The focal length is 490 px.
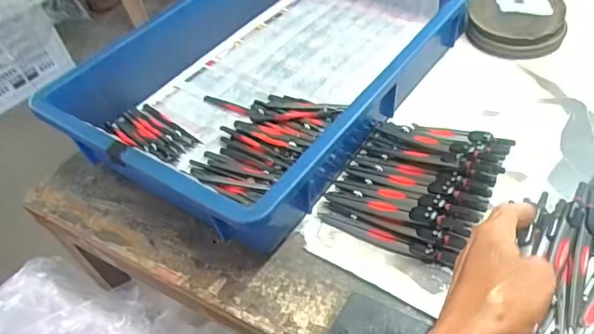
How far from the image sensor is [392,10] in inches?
25.21

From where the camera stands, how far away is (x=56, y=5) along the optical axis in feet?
5.169

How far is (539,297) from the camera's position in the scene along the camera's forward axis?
0.234 metres

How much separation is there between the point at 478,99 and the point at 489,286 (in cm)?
33.6

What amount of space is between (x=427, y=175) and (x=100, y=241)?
29.5 cm

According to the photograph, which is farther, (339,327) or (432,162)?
(432,162)

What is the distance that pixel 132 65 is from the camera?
54.7 centimetres

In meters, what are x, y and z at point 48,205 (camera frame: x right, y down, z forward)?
(-0.233, 0.038, 0.489)

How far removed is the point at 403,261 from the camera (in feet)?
1.298

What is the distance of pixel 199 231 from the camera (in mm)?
447

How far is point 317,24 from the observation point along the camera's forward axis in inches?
25.33

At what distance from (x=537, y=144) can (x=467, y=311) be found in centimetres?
30.4

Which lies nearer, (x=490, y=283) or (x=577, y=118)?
(x=490, y=283)

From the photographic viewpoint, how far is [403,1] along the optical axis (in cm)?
63.2

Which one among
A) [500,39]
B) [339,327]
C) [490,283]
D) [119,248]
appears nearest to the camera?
[490,283]

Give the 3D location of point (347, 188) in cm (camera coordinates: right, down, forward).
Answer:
(4.8, 2.0, 44.3)

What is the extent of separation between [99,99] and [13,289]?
24.4 cm

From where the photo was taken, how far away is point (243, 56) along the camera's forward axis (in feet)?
2.016

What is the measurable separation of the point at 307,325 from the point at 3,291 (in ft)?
1.261

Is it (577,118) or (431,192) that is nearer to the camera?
(431,192)

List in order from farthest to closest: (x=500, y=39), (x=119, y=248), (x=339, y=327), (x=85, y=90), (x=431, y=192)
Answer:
1. (x=500, y=39)
2. (x=85, y=90)
3. (x=119, y=248)
4. (x=431, y=192)
5. (x=339, y=327)

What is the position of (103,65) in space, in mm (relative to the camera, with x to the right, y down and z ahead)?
(-188, -99, 511)

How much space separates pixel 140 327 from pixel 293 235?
214mm
